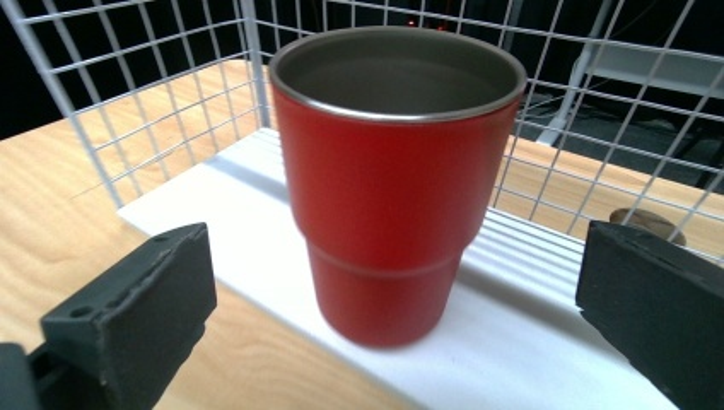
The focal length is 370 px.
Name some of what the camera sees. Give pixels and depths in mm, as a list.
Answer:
- red cup [402, 183]: 109 mm

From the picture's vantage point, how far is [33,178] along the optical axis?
1.064 ft

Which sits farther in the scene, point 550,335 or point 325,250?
point 550,335

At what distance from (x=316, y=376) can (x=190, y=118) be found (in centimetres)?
32.9

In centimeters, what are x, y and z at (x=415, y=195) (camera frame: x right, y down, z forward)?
(1.7, -0.3, 11.3)

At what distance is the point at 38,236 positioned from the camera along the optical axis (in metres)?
0.269

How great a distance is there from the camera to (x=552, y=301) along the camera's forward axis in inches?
8.27

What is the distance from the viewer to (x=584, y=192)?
1.031 feet

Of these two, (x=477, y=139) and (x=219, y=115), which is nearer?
(x=477, y=139)

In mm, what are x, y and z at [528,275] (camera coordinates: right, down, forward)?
(101, 43, 223)

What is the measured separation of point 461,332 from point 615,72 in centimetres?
160.0

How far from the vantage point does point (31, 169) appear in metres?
0.333

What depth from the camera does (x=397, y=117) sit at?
9.7 centimetres

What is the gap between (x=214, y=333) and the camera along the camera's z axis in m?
0.211

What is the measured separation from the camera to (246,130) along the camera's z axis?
1.268ft

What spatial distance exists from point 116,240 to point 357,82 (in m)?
0.218

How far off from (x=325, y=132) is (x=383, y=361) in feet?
0.418

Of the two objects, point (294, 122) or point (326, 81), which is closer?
point (294, 122)
